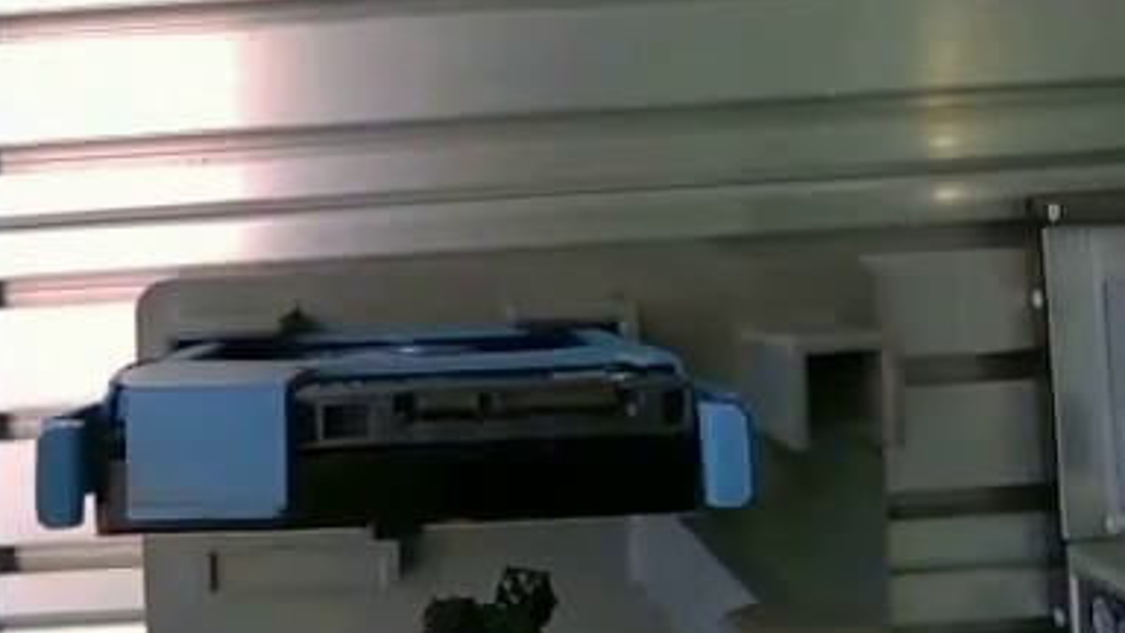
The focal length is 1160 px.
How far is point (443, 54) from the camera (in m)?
0.349
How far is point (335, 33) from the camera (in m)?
0.349
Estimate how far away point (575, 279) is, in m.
0.345
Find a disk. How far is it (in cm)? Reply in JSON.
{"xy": [414, 429], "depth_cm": 19.2}
